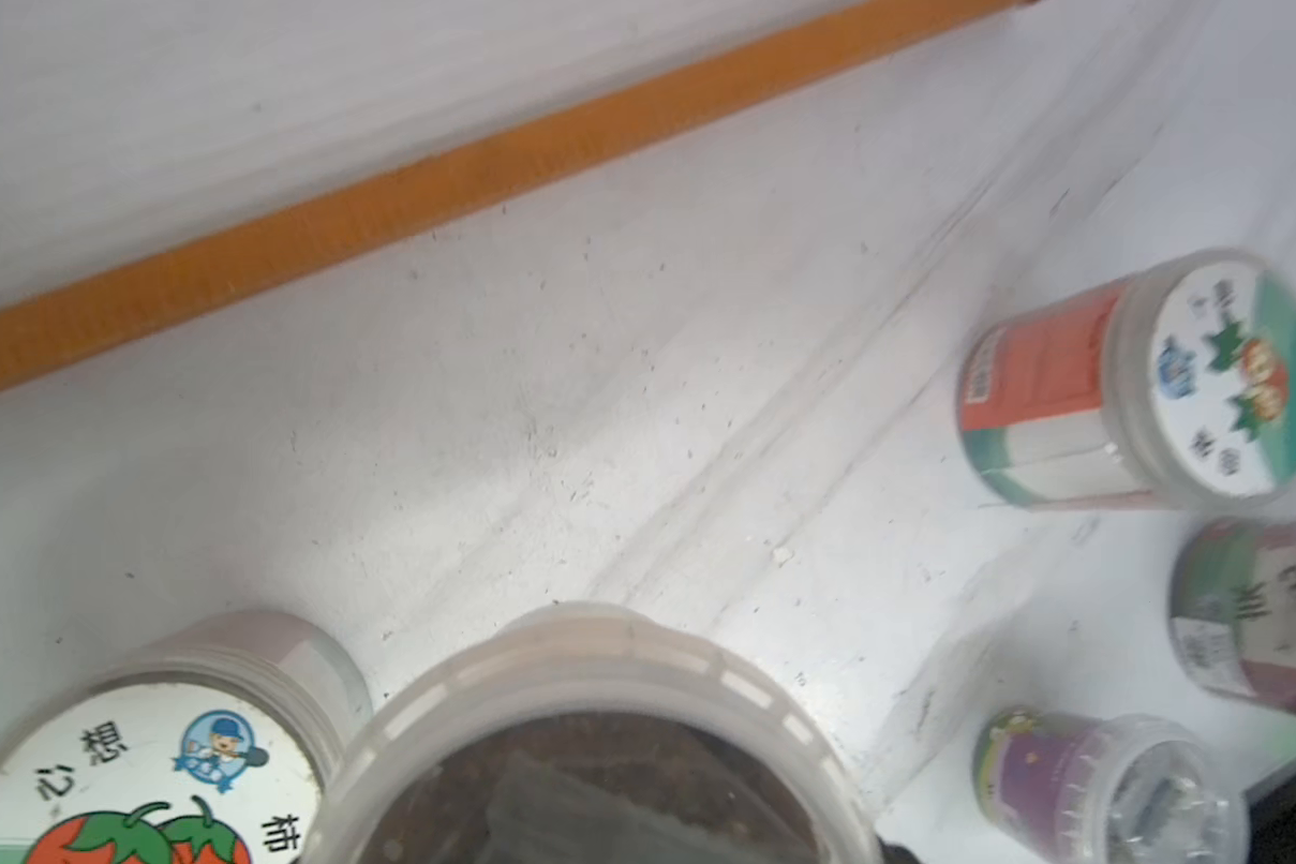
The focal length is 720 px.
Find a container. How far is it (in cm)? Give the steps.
Location: (1148, 393)
Opposite edges: (1105, 284), (1174, 506)
Size in pixels = √((1174 - 1105)² + (506 - 284)²) = 232 px
Real size ≈ 7.5 cm
Distance = focal length · real size / size in pixels = 720 · 7.5 / 232 = 23.3 cm
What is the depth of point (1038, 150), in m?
0.317
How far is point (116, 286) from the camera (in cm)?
22.5
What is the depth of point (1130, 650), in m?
0.324
